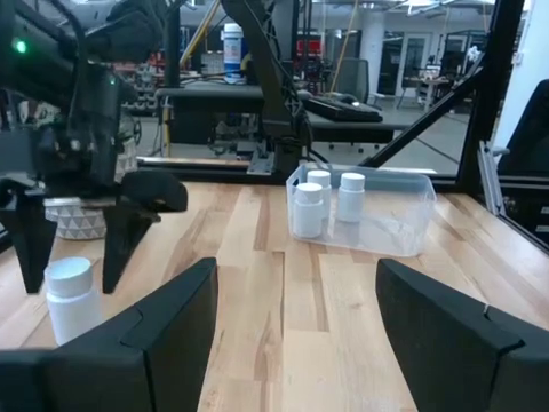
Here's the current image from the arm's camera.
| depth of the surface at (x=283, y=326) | 15.0 in |
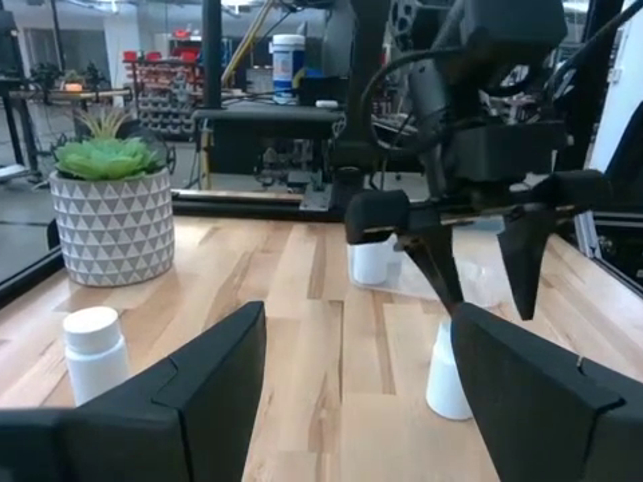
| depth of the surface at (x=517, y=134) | 10.2 in |
